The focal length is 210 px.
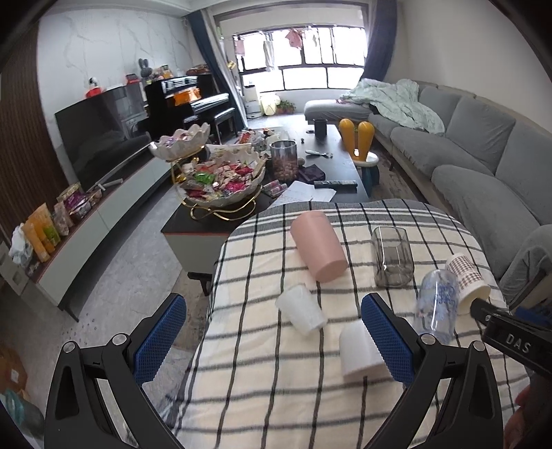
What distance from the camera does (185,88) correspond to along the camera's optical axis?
80.37 inches

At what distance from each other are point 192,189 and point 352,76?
4636 millimetres

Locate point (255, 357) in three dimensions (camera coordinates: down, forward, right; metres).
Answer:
(0.168, 0.255, -0.025)

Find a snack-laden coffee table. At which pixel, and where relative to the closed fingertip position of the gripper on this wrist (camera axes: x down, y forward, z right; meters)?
[198, 224], offset (-0.068, 0.524, -0.242)

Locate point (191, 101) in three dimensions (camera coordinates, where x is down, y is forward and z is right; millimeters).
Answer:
(-1435, 1833, -888)

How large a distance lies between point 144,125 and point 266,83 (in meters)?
3.11

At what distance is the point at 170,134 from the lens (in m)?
1.97

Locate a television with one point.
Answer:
[100,135]

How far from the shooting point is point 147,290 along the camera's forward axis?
0.97 m

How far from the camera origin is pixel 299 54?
123.91 inches

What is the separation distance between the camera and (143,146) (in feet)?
5.68

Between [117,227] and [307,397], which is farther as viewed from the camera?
[117,227]

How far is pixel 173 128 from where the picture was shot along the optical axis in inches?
75.71

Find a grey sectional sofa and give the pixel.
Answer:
[476,145]

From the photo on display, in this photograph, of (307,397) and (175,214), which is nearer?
(307,397)

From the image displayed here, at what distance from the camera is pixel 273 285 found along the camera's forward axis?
13.53 inches

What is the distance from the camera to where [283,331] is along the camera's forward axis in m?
0.28

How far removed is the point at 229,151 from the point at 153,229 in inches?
39.85

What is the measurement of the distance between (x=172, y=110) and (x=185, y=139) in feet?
6.17

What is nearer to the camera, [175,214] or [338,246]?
[338,246]
